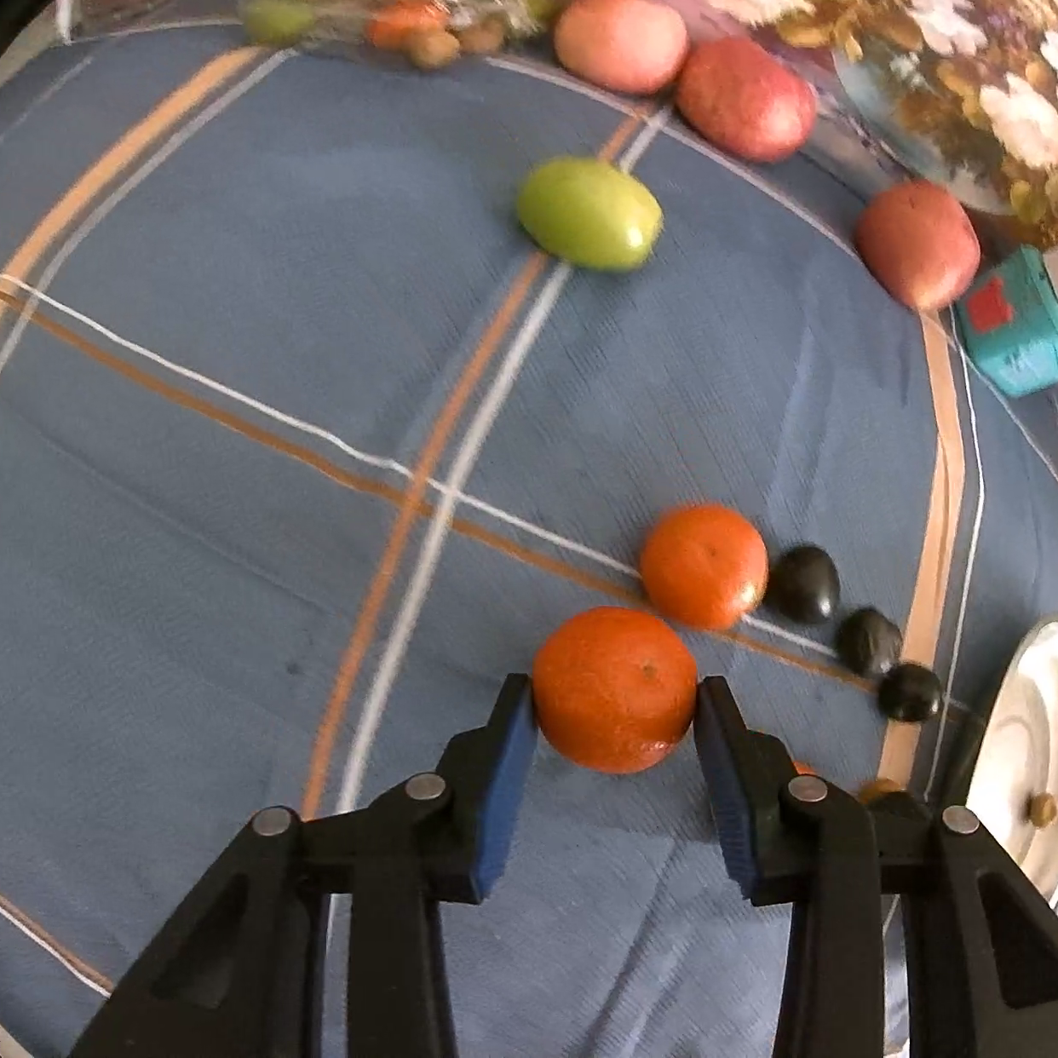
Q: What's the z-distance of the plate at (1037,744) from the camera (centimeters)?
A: 24.5 centimeters
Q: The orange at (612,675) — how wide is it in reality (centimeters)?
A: 3.5 centimeters
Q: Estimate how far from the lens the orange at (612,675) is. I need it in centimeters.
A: 10.5 centimeters
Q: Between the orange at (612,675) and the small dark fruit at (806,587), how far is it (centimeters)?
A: 8.5 centimeters
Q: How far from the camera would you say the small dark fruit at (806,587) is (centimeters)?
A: 16.1 centimeters
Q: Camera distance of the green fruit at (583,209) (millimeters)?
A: 144 millimeters
